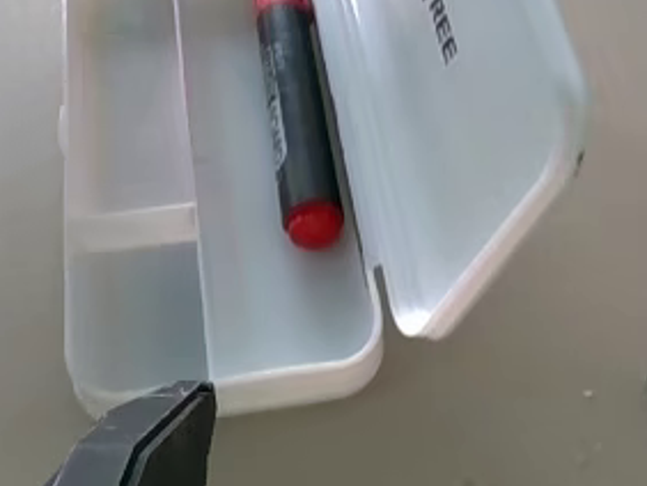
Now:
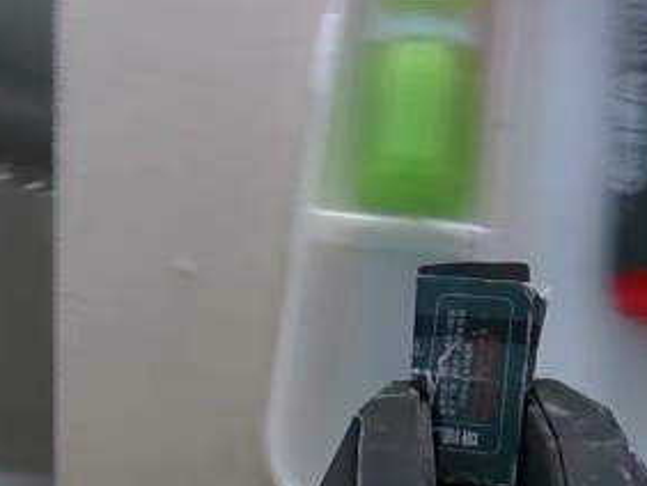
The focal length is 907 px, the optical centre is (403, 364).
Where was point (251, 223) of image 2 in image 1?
[34, 253]
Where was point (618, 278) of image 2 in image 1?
[292, 218]
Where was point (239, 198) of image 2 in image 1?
[22, 240]
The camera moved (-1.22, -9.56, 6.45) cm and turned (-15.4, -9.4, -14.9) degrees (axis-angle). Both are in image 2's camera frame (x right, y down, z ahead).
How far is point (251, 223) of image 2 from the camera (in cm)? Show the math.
Same point in image 1: (34, 253)
Lens distortion: small
With the camera's turn undone = (34, 253) rotated by (15.4, 9.4, 14.9) degrees = (248, -73)
Parallax in y = -73 - 223 = -296 px
Pixels from centre = -73 - 364 = -437 px
Depth = (focal length * move down - pixels from centre * move ahead) / parallax = (907 * (-9.56) - (-437) * 6.45) / (-296) = (-8670.92 - (-2818.65)) / (-296) = -5852.27 / (-296) = 19.8 cm
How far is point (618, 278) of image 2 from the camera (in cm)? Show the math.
Same point in image 1: (292, 218)
Lens distortion: small
With the camera's turn undone = (292, 218) rotated by (15.4, 9.4, 14.9) degrees = (516, -53)
Parallax in y = -53 - 278 = -331 px
Pixels from centre = -53 - 364 = -417 px
Depth = (focal length * move down - pixels from centre * move ahead) / parallax = (907 * (-9.56) - (-417) * 6.45) / (-331) = (-8670.92 - (-2689.65)) / (-331) = -5981.27 / (-331) = 18.1 cm
